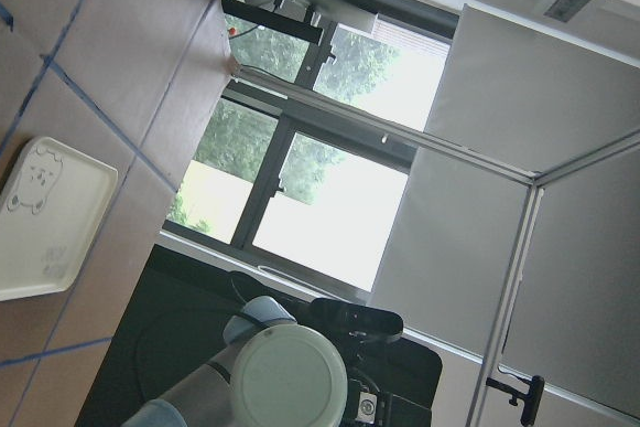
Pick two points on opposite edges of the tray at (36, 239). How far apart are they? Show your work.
True span ≈ 22.7 cm
Opposite edges: (9, 298), (77, 151)
Span in the image = √((77 - 9)² + (298 - 151)²) = 162 px
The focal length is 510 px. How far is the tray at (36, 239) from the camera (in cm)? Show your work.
Distance from the camera = focal length · true span / span in the image = 510 · 22.7 / 162 = 71.5 cm
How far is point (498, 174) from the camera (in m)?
1.43
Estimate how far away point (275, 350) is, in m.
0.47
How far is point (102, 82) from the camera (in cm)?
77.2
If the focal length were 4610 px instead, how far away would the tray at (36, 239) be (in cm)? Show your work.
Distance from the camera = focal length · true span / span in the image = 4610 · 22.7 / 162 = 646.0 cm
